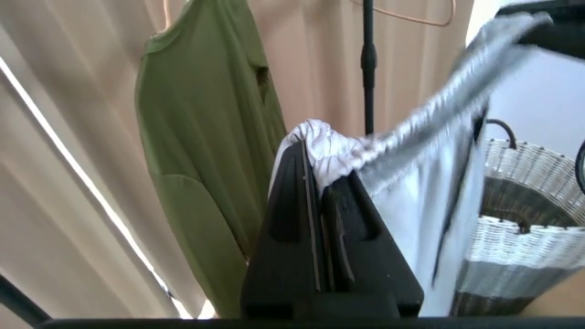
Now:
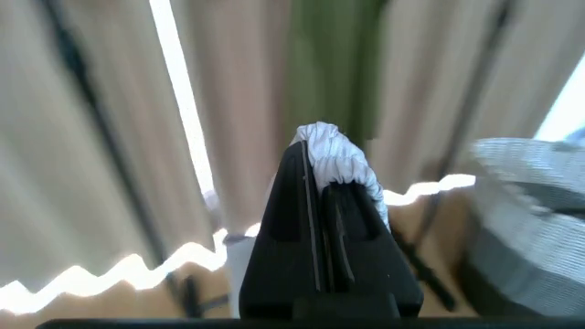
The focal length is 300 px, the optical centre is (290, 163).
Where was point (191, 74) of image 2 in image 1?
[95, 173]
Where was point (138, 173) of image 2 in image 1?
[66, 278]
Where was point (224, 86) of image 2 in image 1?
[134, 173]
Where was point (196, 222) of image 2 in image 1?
[145, 304]
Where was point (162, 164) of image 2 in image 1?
[90, 263]
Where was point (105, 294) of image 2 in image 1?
out of view
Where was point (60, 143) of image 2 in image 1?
out of view
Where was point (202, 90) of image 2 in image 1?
[111, 183]
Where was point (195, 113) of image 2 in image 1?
[110, 206]
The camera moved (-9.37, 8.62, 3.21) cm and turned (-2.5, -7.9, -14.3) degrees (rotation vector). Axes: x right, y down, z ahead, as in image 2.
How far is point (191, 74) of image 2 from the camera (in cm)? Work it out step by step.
In image 1: (95, 173)
Lens distortion: small
Without the rotation = (95, 173) rotated by (2.5, 7.9, 14.3) degrees = (153, 120)
Disparity in y = 120 - 74 = 46 px
Pixels from centre = 120 - 163 = -43 px
Depth = (focal length × move down - pixels from centre × move ahead) / disparity = (300 × 8.62 - (-43) × 3.21) / 46 = (2586 - (-138.03)) / 46 = 2724.03 / 46 = 59.2 cm
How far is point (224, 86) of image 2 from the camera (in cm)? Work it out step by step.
In image 1: (134, 173)
Lens distortion: small
Without the rotation = (134, 173) rotated by (2.5, 7.9, 14.3) degrees = (186, 128)
Disparity in y = 128 - 86 = 42 px
Pixels from centre = 128 - 163 = -35 px
Depth = (focal length × move down - pixels from centre × move ahead) / disparity = (300 × 8.62 - (-35) × 3.21) / 42 = (2586 - (-112.35)) / 42 = 2698.35 / 42 = 64.2 cm
